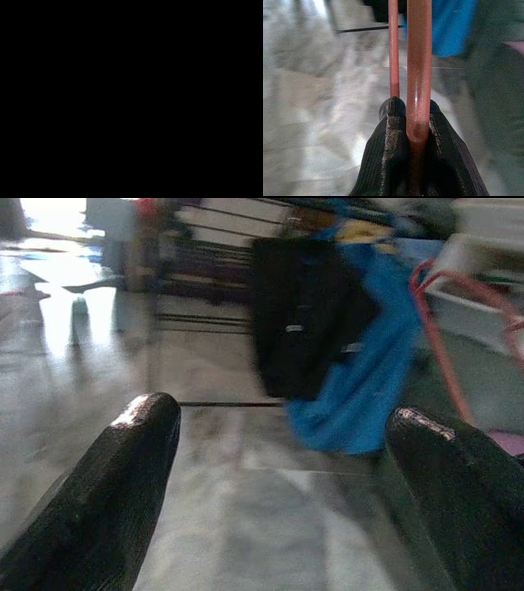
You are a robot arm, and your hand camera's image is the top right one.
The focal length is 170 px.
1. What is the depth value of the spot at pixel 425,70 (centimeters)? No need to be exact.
6 cm.
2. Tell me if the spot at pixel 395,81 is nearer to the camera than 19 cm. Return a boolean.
True
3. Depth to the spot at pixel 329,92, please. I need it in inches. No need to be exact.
37 in.
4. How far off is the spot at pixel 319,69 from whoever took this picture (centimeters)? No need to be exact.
101 cm.
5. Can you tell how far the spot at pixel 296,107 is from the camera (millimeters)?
894 mm.
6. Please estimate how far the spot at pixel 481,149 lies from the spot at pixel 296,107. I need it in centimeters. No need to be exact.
98 cm.
